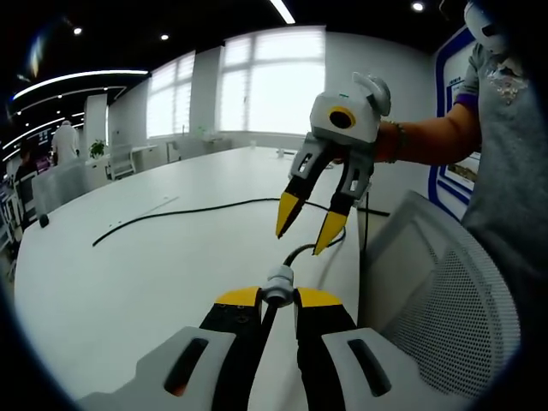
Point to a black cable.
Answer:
(298, 250)

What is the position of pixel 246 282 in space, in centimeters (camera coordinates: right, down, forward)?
(-5.0, 12.0, 27.2)

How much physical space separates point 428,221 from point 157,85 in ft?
18.223

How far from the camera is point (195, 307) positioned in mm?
211

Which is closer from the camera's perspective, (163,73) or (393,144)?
(393,144)

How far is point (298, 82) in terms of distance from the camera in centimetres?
215.3

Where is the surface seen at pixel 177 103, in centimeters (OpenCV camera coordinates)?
(-222.5, -232.2, 311.1)

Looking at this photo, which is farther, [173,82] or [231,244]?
[173,82]

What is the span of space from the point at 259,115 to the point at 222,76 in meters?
1.158

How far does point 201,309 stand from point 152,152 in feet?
12.700

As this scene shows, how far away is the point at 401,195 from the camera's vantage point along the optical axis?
81.91 inches

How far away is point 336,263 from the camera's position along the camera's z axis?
1.058ft

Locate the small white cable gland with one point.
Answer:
(279, 285)

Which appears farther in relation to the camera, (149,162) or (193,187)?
(149,162)

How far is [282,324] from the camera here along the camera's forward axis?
203 millimetres

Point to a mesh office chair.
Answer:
[445,308]

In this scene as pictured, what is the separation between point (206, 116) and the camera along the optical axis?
288.5cm

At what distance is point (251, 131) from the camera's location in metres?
2.675

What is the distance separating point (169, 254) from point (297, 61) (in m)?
2.860

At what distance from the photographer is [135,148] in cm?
284.3
